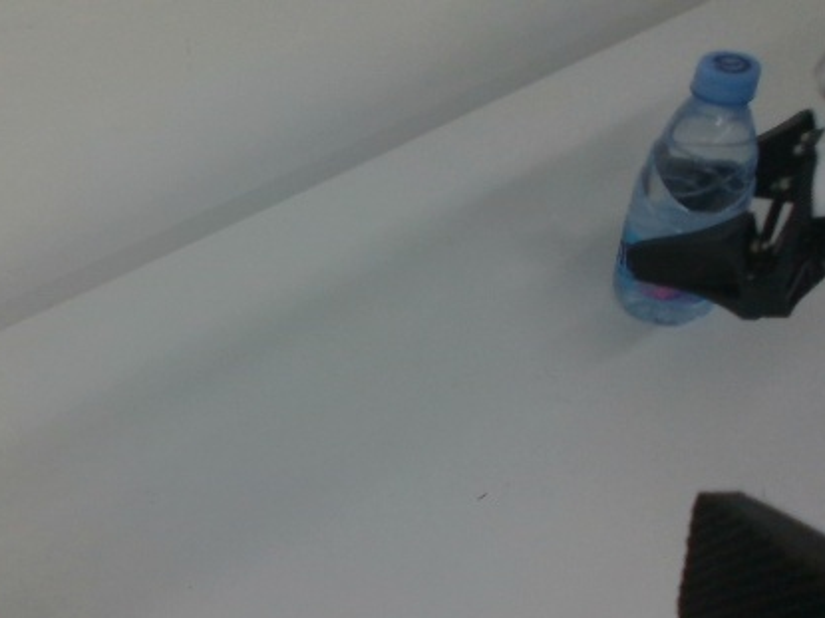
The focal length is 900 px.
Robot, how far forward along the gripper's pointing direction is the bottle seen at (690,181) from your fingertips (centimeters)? About 38.7 cm along the axis.
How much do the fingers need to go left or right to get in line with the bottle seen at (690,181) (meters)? It's 0.213 m to the right.
